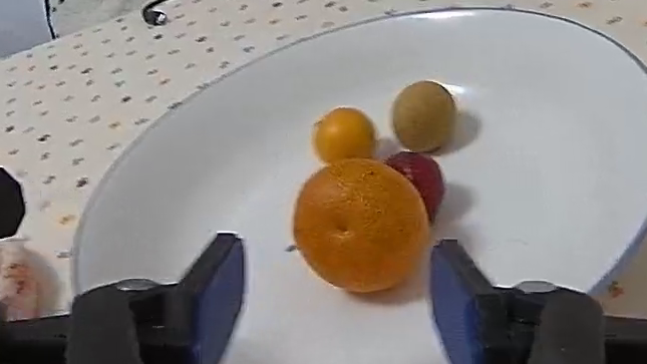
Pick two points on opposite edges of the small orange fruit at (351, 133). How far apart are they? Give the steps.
Actual size ≈ 2.4 cm
Opposite edges: (311, 140), (375, 129)
Apparent size = sqrt((375 - 311)^2 + (140 - 129)^2) = 65 px
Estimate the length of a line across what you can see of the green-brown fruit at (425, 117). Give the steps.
Actual size ≈ 2.5 cm
Opposite edges: (391, 117), (456, 117)
Apparent size = 456 - 391 = 65 px
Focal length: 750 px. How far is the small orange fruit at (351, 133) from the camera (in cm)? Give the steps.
Depth = focal length * actual size / apparent size = 750 * 2.4 / 65 = 27.7 cm
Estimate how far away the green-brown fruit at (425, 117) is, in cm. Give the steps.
Depth = focal length * actual size / apparent size = 750 * 2.5 / 65 = 28.8 cm
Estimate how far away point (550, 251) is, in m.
0.220
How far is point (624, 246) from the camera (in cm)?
17.5
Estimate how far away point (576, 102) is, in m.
0.259
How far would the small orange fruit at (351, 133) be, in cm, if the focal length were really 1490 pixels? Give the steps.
Depth = focal length * actual size / apparent size = 1490 * 2.4 / 65 = 55.0 cm
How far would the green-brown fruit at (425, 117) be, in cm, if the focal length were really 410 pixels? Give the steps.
Depth = focal length * actual size / apparent size = 410 * 2.5 / 65 = 15.8 cm
